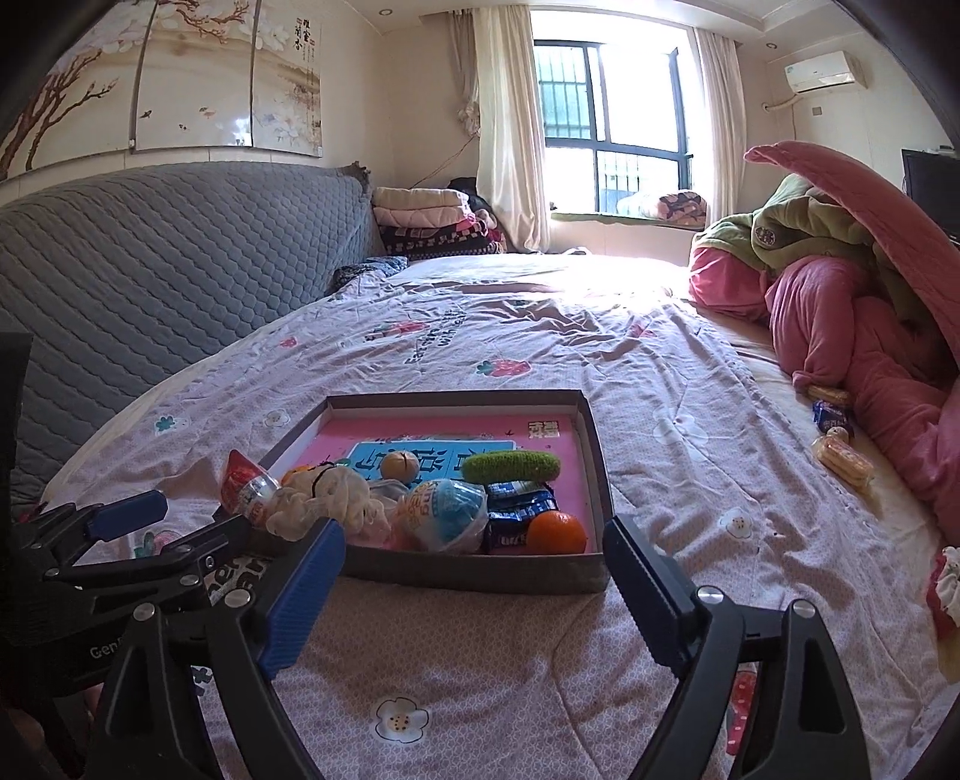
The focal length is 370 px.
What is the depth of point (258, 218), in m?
0.90
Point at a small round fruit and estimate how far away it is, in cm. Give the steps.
Location: (399, 465)
Opposite edges: (382, 461), (419, 471)
Apparent size = sqrt((419 - 382)**2 + (471 - 461)**2) = 38 px
Real size ~ 3.1 cm
Depth = focal length * real size / apparent size = 370 * 3.1 / 38 = 30.2 cm
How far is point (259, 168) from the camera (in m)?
0.90
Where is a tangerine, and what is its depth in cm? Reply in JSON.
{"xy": [557, 533], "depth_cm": 20.7}
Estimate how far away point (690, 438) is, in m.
0.34
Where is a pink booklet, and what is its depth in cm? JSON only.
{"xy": [575, 482], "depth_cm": 29.2}
